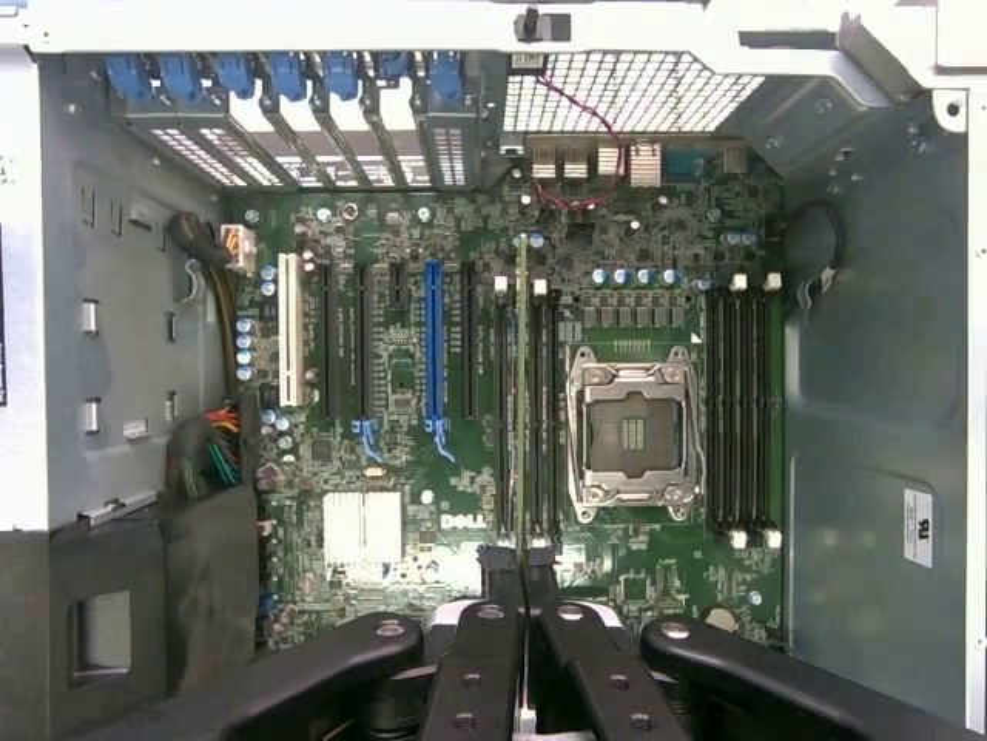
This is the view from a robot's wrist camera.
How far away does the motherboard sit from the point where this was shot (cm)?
35.8 cm
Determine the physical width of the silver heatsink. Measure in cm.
4.4 cm
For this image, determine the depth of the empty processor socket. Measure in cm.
35.6 cm
